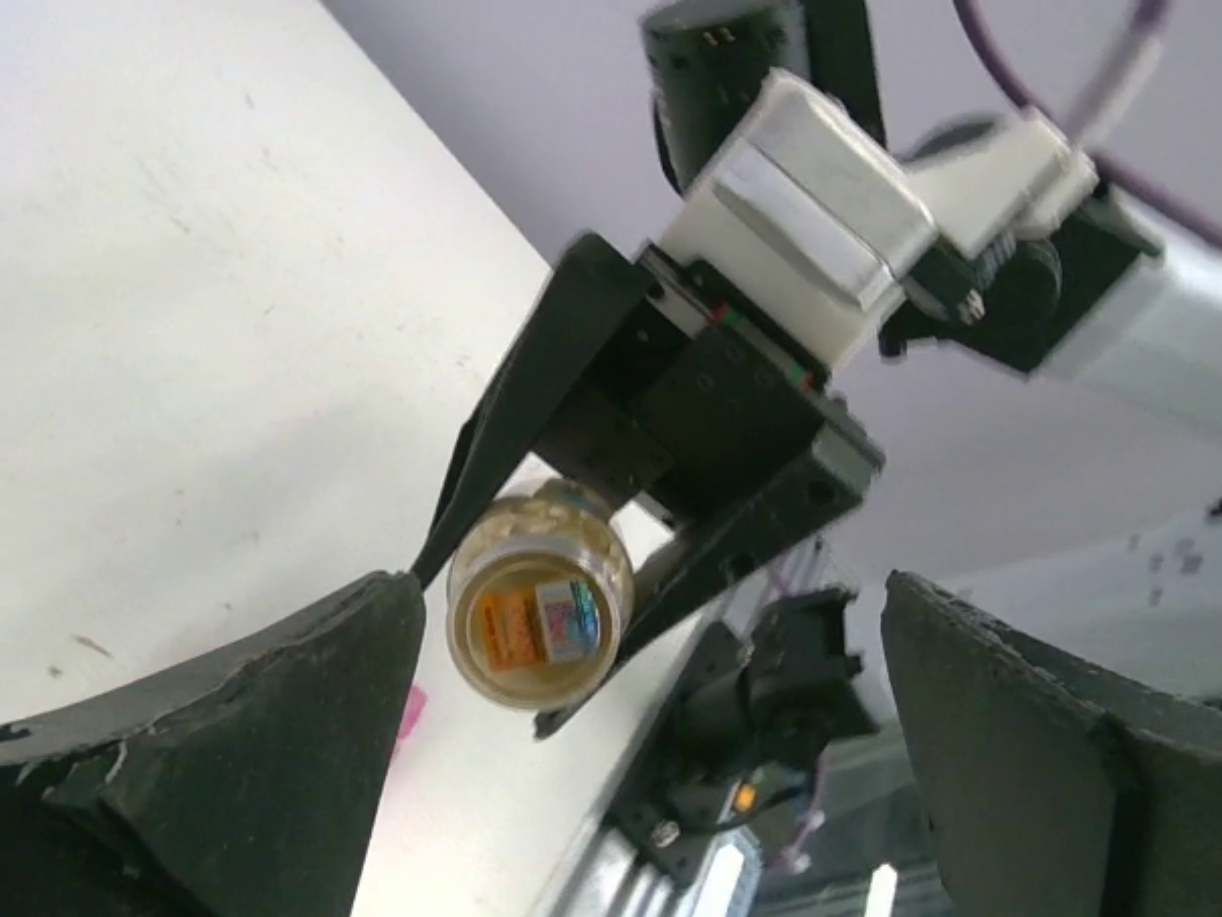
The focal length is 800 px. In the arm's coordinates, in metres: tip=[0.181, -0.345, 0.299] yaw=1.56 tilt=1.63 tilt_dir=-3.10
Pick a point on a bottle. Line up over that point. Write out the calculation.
Bottle: pixel (540, 574)
Going straight down, the gripper lands at: (480, 707)
Error right in the picture ~ -0.004 m
Error up in the picture ~ 0.021 m
Picture right, in the arm's axes = (cos(yaw), sin(yaw)) = (cos(1.56), sin(1.56)) = (0.011, 1.000)
Picture up, in the arm's axes = (-sin(yaw), cos(yaw)) = (-1.000, 0.011)
Move = error right * picture right + error up * picture up = -0.004 * (0.011, 1.000) + 0.021 * (-1.000, 0.011) = (-0.021, -0.004) m
Target = tip + move = (0.181, -0.345) + (-0.021, -0.004) = (0.160, -0.349) m
Distance to move = sqrt((-0.021)**2 + (-0.004)**2) = 0.021 m
Lined up before moving (within 0.02 m)? 0.021 >= 0.02, so no
